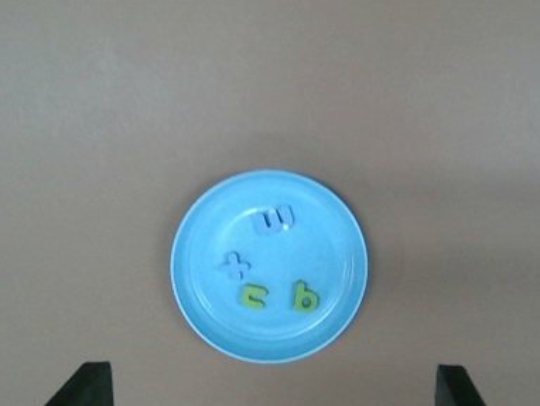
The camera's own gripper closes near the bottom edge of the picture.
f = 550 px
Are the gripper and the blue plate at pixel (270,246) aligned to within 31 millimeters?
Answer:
no
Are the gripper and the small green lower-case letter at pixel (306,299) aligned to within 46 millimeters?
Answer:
no
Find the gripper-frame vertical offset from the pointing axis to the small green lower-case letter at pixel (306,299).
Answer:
Go 9.1 centimeters down.
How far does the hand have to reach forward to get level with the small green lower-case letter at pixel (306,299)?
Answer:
Something like 41.0 centimeters.
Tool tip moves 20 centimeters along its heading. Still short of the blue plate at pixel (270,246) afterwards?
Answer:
yes
